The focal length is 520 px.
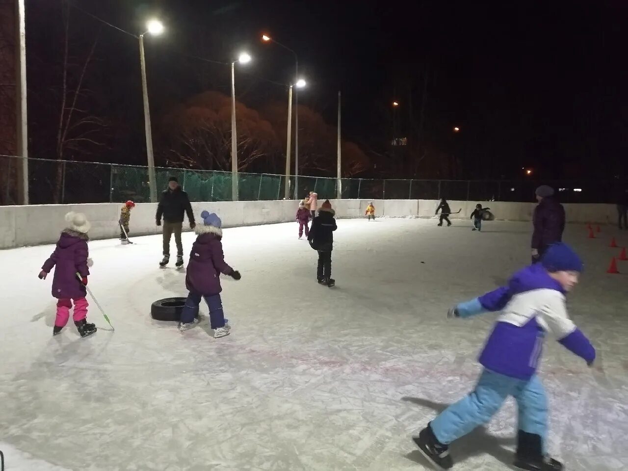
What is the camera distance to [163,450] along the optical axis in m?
3.33

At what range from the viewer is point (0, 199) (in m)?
13.7

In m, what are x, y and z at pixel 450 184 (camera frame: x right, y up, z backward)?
(8.85, 3.32, -33.69)

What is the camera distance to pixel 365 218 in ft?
94.2

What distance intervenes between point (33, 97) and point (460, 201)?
2568 cm

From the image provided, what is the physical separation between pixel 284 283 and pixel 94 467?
596 centimetres

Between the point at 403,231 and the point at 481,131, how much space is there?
32.2 metres

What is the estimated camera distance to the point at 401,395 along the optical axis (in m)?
4.28

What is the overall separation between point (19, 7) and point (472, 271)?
12012 mm

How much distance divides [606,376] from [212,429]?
3.56 m

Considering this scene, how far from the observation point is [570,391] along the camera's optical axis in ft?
14.4

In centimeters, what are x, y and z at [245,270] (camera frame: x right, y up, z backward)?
(-137, -69, -1035)

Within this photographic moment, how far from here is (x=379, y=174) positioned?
169 ft

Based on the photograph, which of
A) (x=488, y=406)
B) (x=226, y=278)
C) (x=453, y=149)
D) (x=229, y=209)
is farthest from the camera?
(x=453, y=149)

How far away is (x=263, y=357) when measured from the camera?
516cm

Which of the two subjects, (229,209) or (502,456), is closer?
(502,456)

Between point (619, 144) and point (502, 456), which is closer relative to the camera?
point (502, 456)

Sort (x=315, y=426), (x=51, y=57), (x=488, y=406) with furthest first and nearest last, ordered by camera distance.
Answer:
(x=51, y=57), (x=315, y=426), (x=488, y=406)

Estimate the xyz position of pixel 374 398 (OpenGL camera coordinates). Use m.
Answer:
(0.49, -1.32, -4.21)

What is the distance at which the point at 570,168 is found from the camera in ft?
147

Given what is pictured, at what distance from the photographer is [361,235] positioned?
18.3m

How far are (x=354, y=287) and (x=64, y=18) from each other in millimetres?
29221

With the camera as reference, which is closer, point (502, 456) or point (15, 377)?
point (502, 456)
